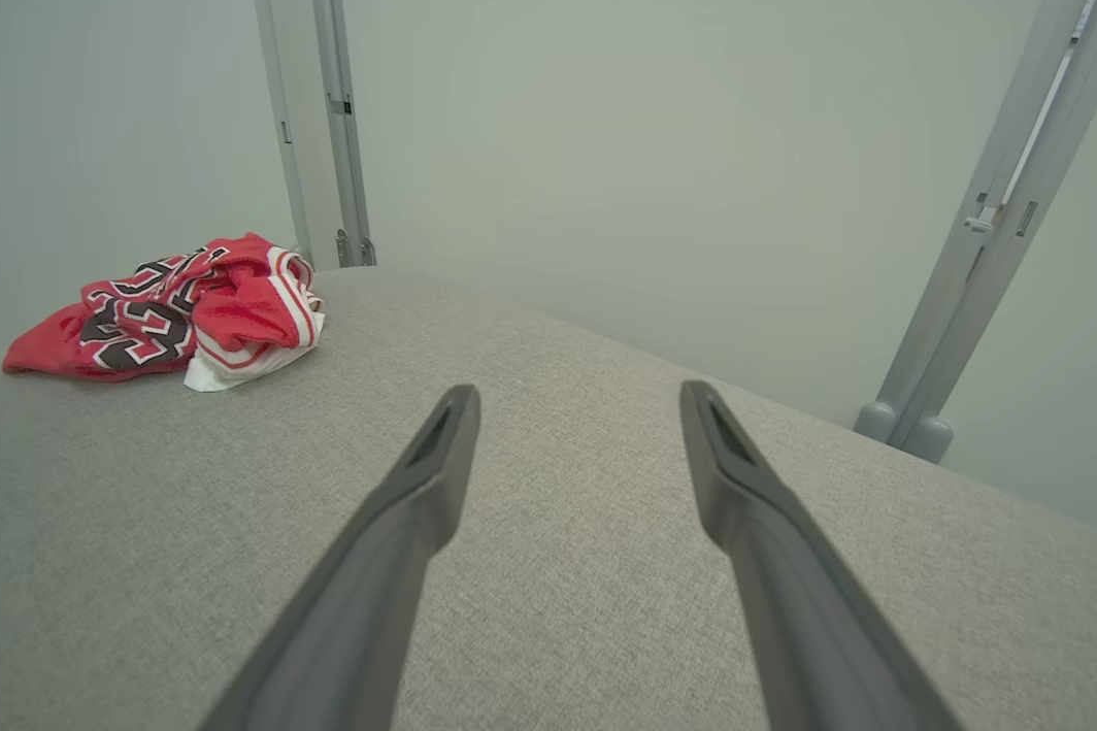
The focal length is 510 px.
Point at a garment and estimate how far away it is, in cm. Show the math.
Position in the image: (215, 306)
Edges: (50, 371), (309, 284)
Size in the image = √((309 - 50)² + (371 - 284)²) = 273 px
Physical size ≈ 17.8 cm
Distance = focal length × physical size / size in the image = 510 × 17.8 / 273 = 33.3 cm
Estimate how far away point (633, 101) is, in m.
0.611
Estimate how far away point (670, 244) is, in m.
0.655
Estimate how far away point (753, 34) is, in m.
0.524
